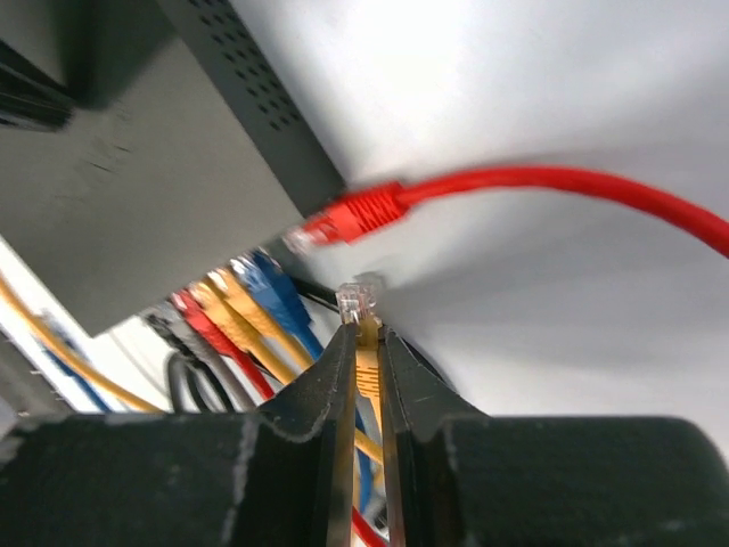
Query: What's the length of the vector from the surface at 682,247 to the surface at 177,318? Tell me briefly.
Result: roughly 17.6 cm
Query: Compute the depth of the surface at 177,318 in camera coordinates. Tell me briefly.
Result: 18.5 cm from the camera.
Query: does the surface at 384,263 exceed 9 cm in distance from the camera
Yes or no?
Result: yes
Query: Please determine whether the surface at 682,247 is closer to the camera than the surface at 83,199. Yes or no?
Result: yes
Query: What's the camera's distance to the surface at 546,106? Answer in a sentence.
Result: I'd say 10.1 cm.
